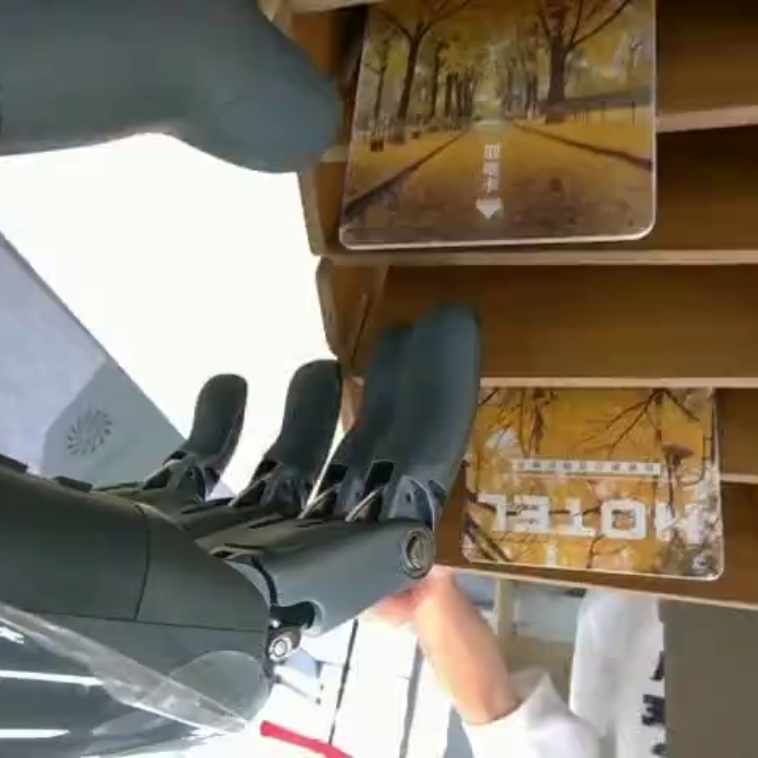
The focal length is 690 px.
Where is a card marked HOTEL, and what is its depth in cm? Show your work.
Location: (600, 482)
Edges: (469, 484), (719, 484)
Apparent size = 719 - 469 = 250 px
Actual size: about 5.1 cm
Distance from the camera = focal length * actual size / apparent size = 690 * 5.1 / 250 = 14.1 cm
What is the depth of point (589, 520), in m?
0.144
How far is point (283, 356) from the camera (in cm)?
37.2
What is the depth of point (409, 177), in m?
0.118
